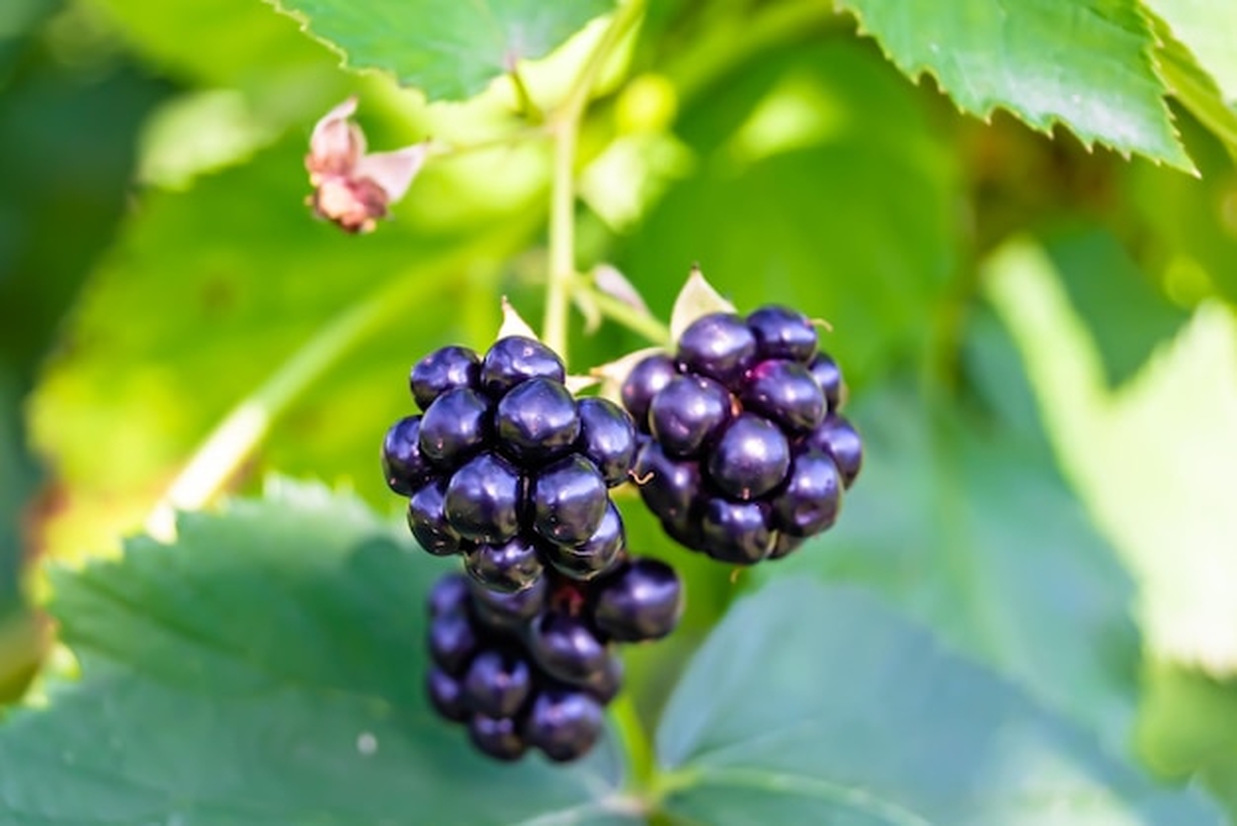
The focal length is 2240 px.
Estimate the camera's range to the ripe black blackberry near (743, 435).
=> 15.5 centimetres
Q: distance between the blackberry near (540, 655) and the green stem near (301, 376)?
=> 5.5 centimetres
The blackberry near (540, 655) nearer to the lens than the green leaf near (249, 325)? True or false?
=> true
